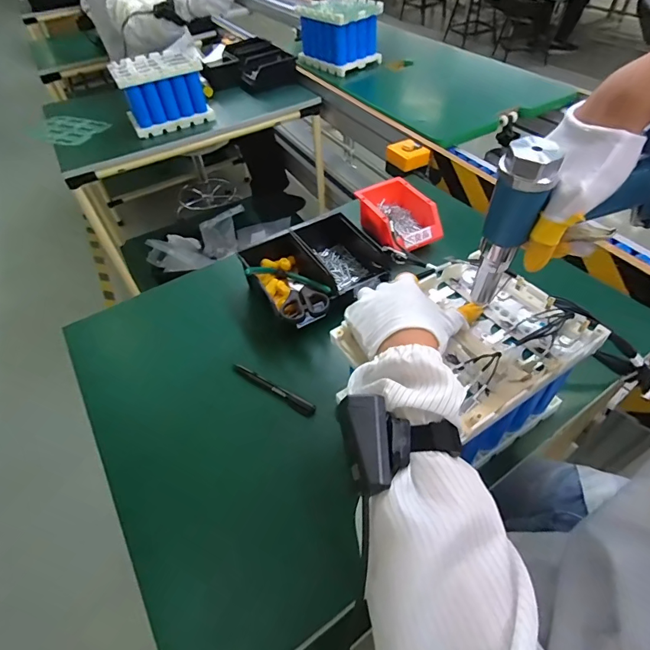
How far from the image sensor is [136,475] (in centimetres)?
53.8

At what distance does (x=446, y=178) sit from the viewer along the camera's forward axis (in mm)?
1059

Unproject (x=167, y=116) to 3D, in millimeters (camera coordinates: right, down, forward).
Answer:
(-511, -678, 1319)

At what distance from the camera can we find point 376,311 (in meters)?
0.43

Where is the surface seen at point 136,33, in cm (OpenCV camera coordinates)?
(-65.8, -101.6, 141.5)

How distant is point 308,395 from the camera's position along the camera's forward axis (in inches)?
24.55

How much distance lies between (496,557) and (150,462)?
45.8cm

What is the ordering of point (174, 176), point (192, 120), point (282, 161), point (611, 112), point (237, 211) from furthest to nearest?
point (174, 176)
point (282, 161)
point (237, 211)
point (192, 120)
point (611, 112)

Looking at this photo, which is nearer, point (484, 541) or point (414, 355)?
point (484, 541)

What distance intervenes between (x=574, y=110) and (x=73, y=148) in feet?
4.83

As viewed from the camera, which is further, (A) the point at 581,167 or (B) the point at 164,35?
(B) the point at 164,35

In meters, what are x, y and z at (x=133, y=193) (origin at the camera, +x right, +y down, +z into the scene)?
(-1.211, -0.831, 2.566)

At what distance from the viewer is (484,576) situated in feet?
0.81

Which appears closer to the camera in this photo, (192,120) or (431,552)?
(431,552)

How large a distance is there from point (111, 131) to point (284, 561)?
144.1 cm

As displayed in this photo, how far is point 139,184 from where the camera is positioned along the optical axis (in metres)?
2.56

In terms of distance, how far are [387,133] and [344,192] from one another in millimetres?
577

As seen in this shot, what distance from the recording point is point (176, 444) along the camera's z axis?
58.0 cm

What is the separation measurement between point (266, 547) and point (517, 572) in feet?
1.19

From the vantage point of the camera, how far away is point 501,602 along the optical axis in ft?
0.78

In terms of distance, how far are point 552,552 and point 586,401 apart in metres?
0.25

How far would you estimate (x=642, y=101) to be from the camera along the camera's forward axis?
0.900 ft

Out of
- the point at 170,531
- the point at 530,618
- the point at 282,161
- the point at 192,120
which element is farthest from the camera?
the point at 282,161
